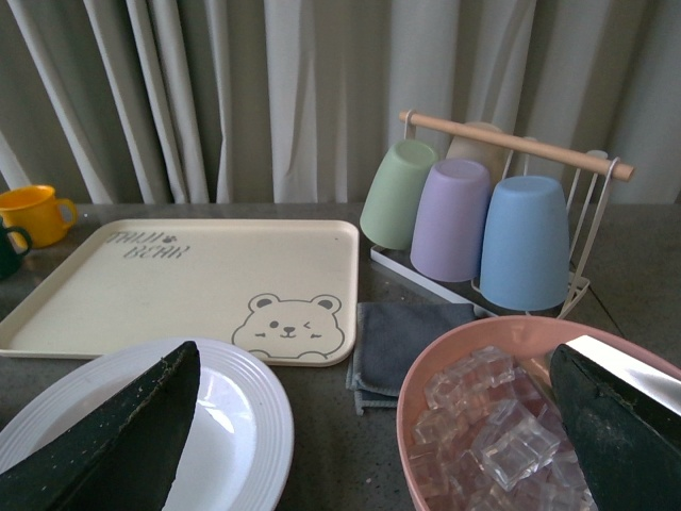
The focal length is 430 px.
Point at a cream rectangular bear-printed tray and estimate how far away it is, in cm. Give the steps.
Position in the image: (263, 286)
Opposite edges: (38, 285), (355, 294)
Apparent size = √((355 − 38)² + (294 − 285)²) = 317 px
Physical size ≈ 38.0 cm
Distance from the camera = focal length × physical size ÷ apparent size = 430 × 38.0 ÷ 317 = 51.5 cm
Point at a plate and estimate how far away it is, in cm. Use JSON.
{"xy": [235, 462], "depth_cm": 31.3}
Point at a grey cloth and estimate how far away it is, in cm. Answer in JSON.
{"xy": [394, 330], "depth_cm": 41.9}
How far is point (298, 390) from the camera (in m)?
0.377
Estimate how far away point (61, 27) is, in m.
0.571
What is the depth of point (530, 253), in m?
0.350
